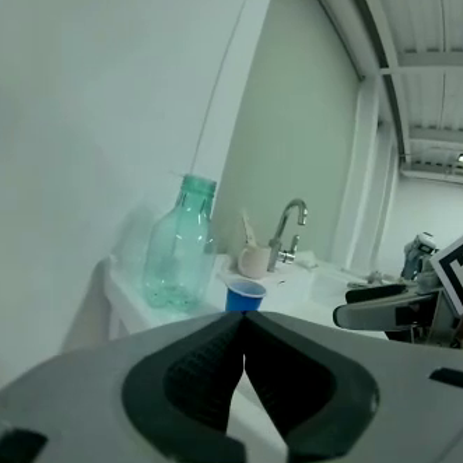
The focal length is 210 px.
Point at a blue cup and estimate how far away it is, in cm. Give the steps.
Pixel: (242, 295)
Edges: (226, 293), (264, 296)
Apparent size = √((264 − 226)² + (296 − 293)²) = 38 px
Physical size ≈ 6.3 cm
Distance = focal length × physical size ÷ apparent size = 210 × 6.3 ÷ 38 = 34.8 cm
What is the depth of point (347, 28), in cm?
133.4
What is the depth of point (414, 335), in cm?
17.0
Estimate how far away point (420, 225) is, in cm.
329.4
